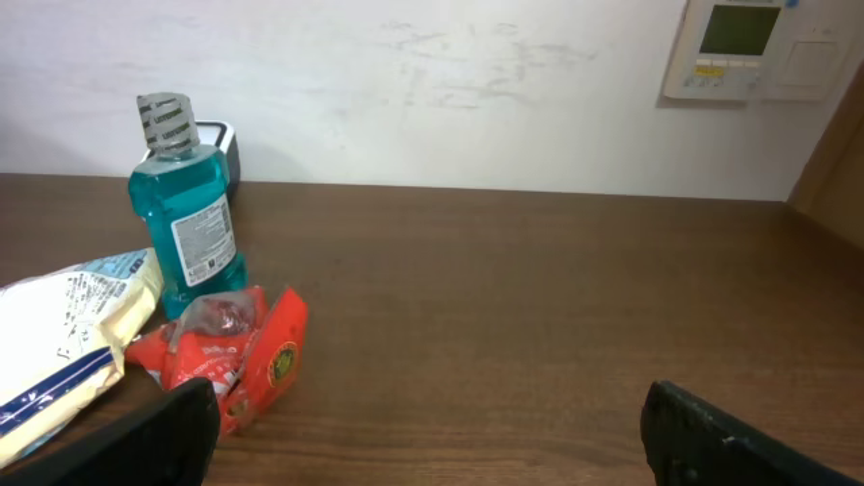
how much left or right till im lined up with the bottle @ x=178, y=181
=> left: 6.8 inches
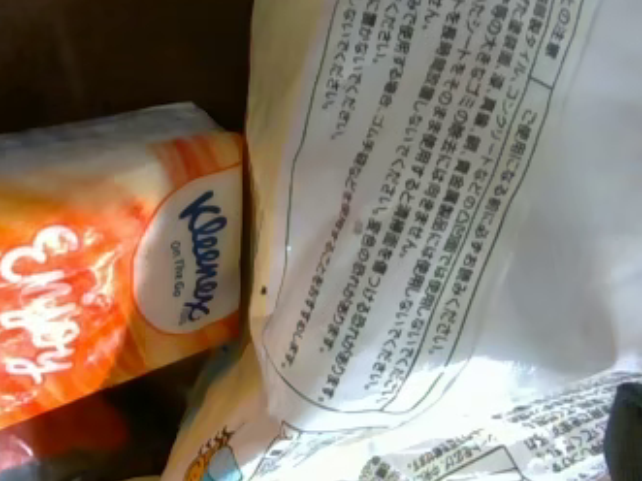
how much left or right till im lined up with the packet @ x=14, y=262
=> left: 1.8 inches
